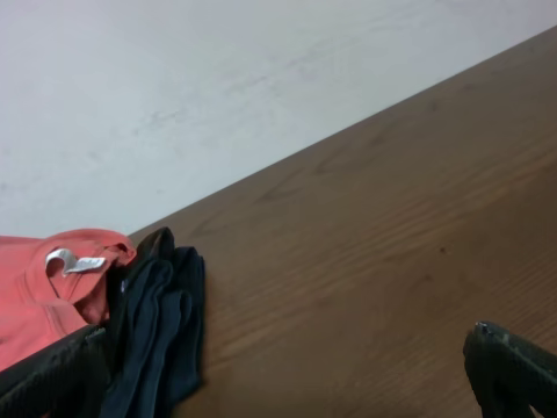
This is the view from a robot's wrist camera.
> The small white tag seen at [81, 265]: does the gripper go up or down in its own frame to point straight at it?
Down.
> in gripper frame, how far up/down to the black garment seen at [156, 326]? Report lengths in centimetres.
Down by 15.2 cm.
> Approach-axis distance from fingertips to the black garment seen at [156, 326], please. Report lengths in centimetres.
16.5 cm.
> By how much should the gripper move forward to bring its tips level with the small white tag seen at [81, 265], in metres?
0.192 m.
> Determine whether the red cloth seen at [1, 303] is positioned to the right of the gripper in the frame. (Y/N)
N.
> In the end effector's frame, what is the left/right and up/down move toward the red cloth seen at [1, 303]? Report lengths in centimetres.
Left by 20.6 cm / down by 10.6 cm.
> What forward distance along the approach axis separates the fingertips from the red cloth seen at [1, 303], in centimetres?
13.9 cm.
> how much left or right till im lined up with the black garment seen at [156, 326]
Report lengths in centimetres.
Left by 11.0 cm.
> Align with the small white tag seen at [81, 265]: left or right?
Left.
